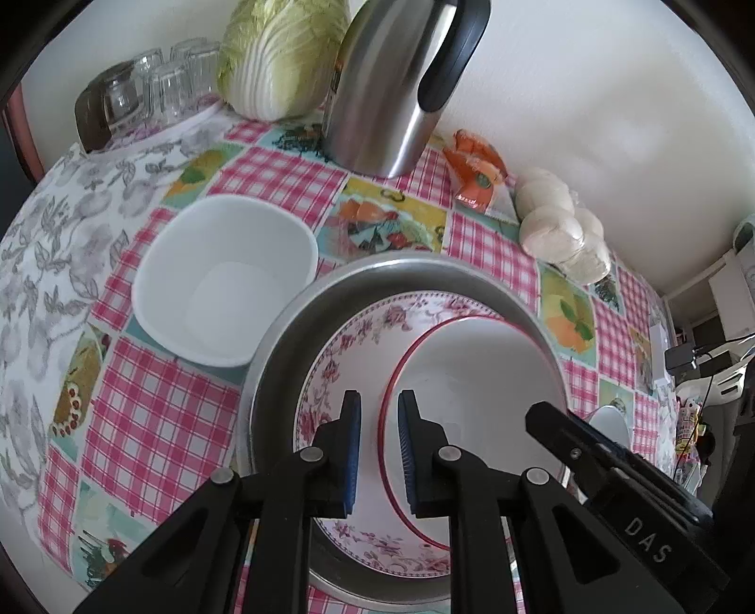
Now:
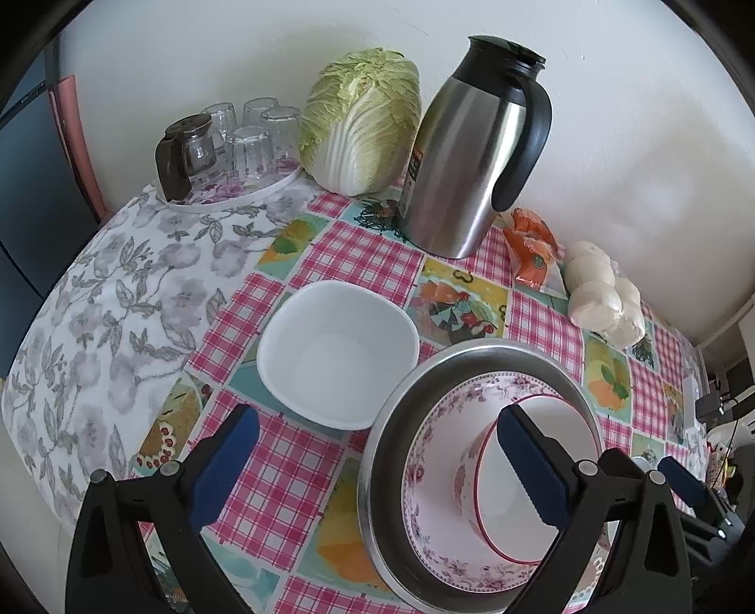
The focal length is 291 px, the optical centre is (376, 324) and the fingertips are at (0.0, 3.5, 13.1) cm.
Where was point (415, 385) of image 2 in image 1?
[311, 307]
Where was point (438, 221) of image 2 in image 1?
[364, 136]
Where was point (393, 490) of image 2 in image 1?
[286, 446]
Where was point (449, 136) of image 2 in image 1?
[374, 43]
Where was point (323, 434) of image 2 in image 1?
[220, 378]
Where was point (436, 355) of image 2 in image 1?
[338, 270]
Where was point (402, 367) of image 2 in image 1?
[296, 289]
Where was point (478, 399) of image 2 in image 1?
[401, 327]
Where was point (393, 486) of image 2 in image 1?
[286, 440]
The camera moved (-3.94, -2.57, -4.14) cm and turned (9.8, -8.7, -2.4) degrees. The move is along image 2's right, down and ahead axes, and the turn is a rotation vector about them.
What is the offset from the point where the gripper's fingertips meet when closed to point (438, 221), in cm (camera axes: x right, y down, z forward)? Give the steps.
Match in image 1: (364, 136)
Lens distortion: too large to triangulate
Estimated depth ≈ 31.7 cm
Right of the camera ≈ 7.2 cm
Down from the camera ≈ -12.0 cm
Offset = (right, down, depth) − fingertips = (7.2, -12.0, 31.7) − (0.0, 3.5, 13.1) = (7.2, -15.5, 18.6) cm
If I closed now, would that point be between the fingertips? no
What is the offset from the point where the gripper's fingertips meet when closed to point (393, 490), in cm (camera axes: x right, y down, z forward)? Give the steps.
Match in image 1: (286, 446)
Lens distortion: too large to triangulate
Estimated depth ≈ 16.1 cm
Right of the camera ≈ 1.1 cm
Down from the camera ≈ 10.4 cm
Offset = (right, down, depth) − fingertips = (1.1, 10.4, 16.1) − (0.0, 3.5, 13.1) = (1.1, 6.9, 3.0) cm
If I closed now, would that point be between the fingertips? no
